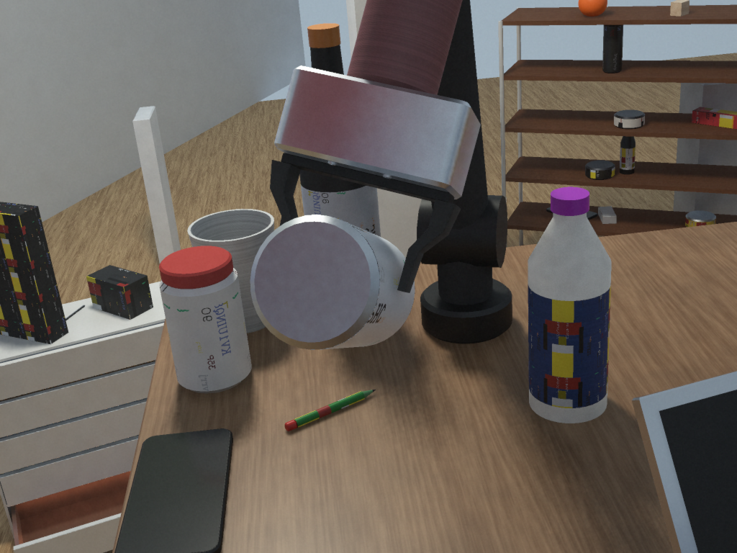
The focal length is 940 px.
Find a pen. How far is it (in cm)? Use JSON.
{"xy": [327, 410], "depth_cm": 82.4}
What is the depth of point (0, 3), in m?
3.44
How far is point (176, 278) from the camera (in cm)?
82.7
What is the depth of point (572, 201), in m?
0.72
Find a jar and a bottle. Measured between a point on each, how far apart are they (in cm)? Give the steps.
Jar: at (204, 319), depth ≈ 83.9 cm
Bottle: at (568, 314), depth ≈ 74.5 cm
Difference in the image plane ≈ 30.5 cm
Depth difference = 83.9 − 74.5 = 9.4 cm
Distance = √(difference in the image plane² + depth difference²) = √(30.5² + 9.4²) = 31.9 cm
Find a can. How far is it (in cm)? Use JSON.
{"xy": [329, 284], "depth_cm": 50.8}
